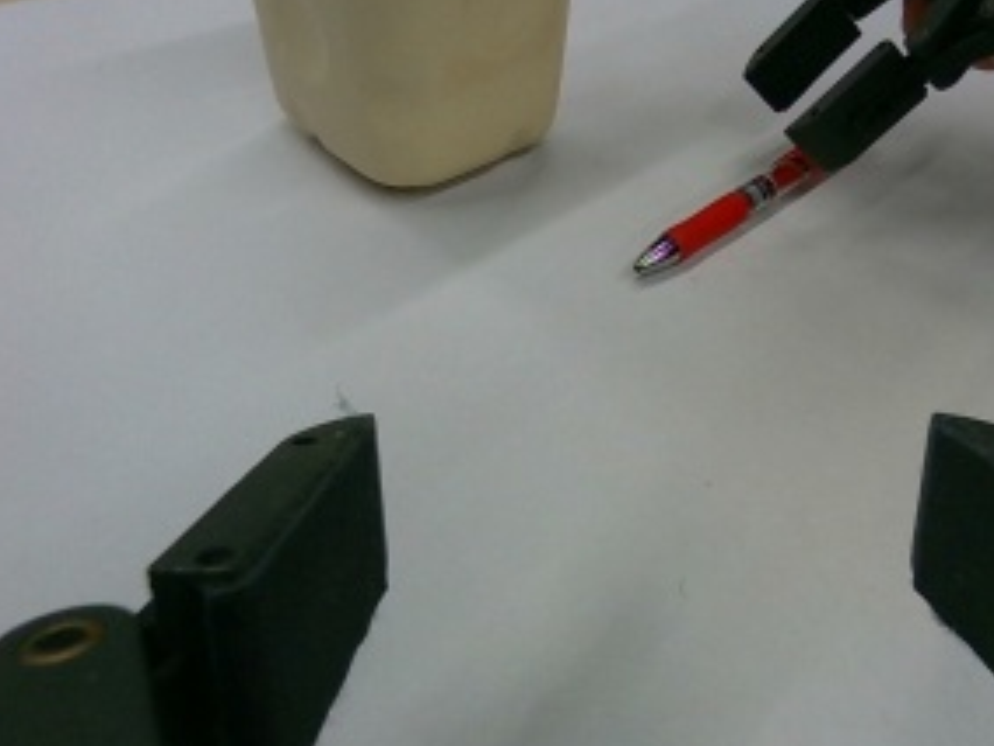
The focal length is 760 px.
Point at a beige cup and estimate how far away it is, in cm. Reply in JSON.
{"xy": [414, 68], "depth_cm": 22.4}
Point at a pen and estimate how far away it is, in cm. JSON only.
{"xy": [757, 187], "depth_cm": 27.5}
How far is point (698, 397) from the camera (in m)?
0.217
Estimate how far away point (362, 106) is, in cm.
23.5
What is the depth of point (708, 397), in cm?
21.7
